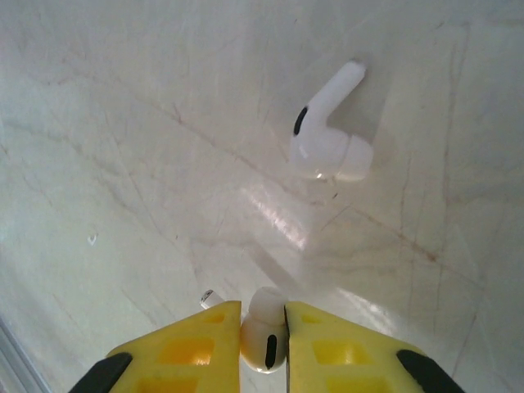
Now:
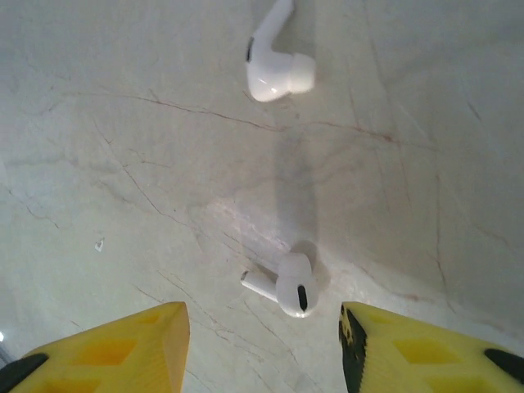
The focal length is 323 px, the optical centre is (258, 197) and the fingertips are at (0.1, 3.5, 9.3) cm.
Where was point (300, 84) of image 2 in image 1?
[350, 175]
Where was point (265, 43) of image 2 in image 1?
[320, 116]
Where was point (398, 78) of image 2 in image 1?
[465, 199]
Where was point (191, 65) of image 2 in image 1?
[226, 95]
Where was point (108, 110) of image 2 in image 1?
[123, 108]
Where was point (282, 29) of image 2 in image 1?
[344, 101]
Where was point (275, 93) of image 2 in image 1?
[319, 177]
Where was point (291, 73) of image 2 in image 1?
[342, 160]
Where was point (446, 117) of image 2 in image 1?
[509, 262]
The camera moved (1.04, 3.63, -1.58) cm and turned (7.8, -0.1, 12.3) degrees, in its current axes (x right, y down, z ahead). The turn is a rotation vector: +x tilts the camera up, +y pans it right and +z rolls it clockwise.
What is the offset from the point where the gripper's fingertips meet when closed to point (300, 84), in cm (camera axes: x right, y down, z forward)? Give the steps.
In image 1: (350, 175)
Lens distortion: small
With the camera's turn undone = (350, 175) rotated by (-7.8, 0.1, -12.3) degrees = (348, 200)
Parallax in y = 200 - 84 = 116 px
Pixels from centre = 200 - 197 = 3 px
Depth = (focal length * move down - pixels from centre * move ahead) / parallax = (323 * 3.63 - 3 * (-1.58)) / 116 = (1172.49 - (-4.74)) / 116 = 1177.23 / 116 = 10.1 cm
Right of the camera = (x - centre x) * depth / focal length = (300 - 258) * 10.1 / 323 = 1.3 cm
Down from the camera = (y - centre y) * depth / focal length = (84 - 197) * 10.1 / 323 = -3.5 cm
Offset = (right, down, depth) - fingertips = (1.3, -3.5, 10.1) - (0.1, 3.5, 9.3) = (1.2, -7.0, 0.8) cm
Would closing now pinch that exact spot? no
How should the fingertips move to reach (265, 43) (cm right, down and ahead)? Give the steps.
In image 1: (320, 116)
Lens distortion: small
With the camera's turn undone = (320, 116) rotated by (-7.8, 0.1, -12.3) degrees = (305, 150)
Parallax in y = 150 - 43 = 107 px
Pixels from centre = 150 - 197 = -47 px
Depth = (focal length * move down - pixels from centre * move ahead) / parallax = (323 * 3.63 - (-47) * (-1.58)) / 107 = (1172.49 - 74.26) / 107 = 1098.23 / 107 = 10.3 cm
Right of the camera = (x - centre x) * depth / focal length = (265 - 258) * 10.3 / 323 = 0.2 cm
Down from the camera = (y - centre y) * depth / focal length = (43 - 197) * 10.3 / 323 = -4.9 cm
Offset = (right, down, depth) - fingertips = (0.2, -4.9, 10.3) - (0.1, 3.5, 9.3) = (0.1, -8.4, 1.0) cm
Would closing now pinch that exact spot? no
